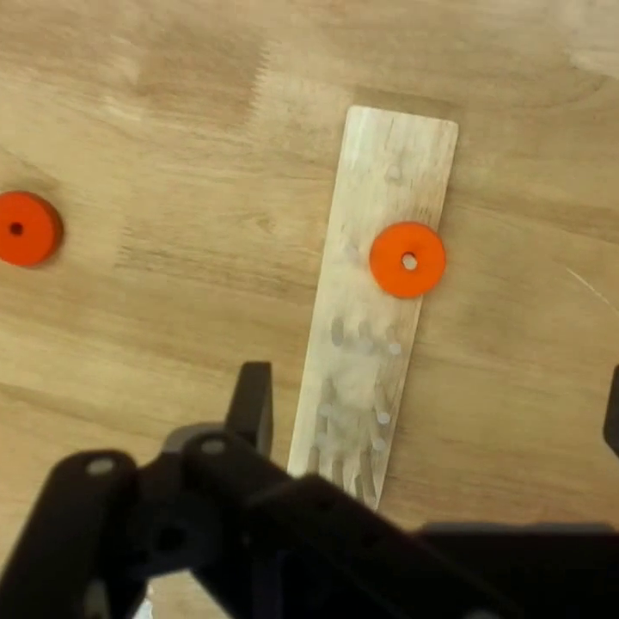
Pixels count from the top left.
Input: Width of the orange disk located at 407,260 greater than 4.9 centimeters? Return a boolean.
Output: False
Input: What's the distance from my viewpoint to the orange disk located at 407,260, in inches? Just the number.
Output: 12.2
